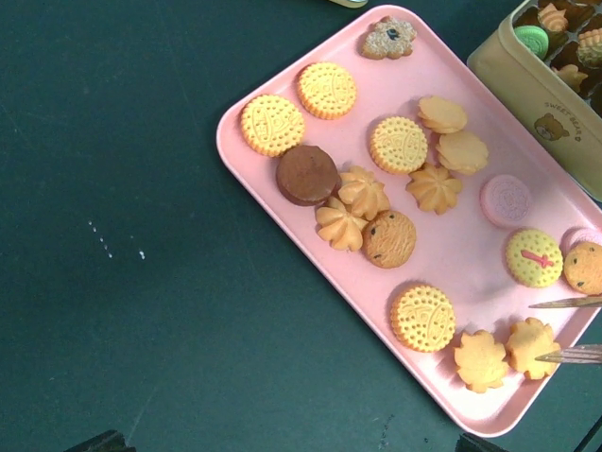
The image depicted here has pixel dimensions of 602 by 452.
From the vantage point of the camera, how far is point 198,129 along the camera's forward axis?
0.31 metres

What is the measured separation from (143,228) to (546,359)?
29.8cm

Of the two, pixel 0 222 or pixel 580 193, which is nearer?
pixel 0 222

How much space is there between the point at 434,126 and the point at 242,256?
182 mm

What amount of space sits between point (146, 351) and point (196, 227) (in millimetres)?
88

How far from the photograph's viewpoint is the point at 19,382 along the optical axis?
0.799 ft

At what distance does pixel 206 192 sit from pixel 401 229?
14.4 centimetres

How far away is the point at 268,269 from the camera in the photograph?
0.29 meters

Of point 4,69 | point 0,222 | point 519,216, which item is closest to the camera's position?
point 0,222

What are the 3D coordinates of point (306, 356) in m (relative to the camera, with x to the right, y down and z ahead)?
(0.004, 0.089, 0.282)

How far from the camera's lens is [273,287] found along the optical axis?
28.9 cm

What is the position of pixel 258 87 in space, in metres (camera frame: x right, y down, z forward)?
(-0.034, -0.109, 0.324)

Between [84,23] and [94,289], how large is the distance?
0.666ft

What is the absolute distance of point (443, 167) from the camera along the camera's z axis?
329 mm

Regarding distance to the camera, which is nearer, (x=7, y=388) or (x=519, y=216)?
(x=7, y=388)

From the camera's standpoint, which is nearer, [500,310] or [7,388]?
[7,388]

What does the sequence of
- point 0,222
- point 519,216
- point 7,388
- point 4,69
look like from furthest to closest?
1. point 519,216
2. point 4,69
3. point 0,222
4. point 7,388

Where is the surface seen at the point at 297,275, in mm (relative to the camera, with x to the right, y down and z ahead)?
(-3, 35, 294)

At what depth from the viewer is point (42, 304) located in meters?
0.26

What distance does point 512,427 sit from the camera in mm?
288

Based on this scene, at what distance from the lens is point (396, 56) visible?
34.9 centimetres

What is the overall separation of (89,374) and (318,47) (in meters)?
0.29

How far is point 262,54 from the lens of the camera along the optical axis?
0.33 meters
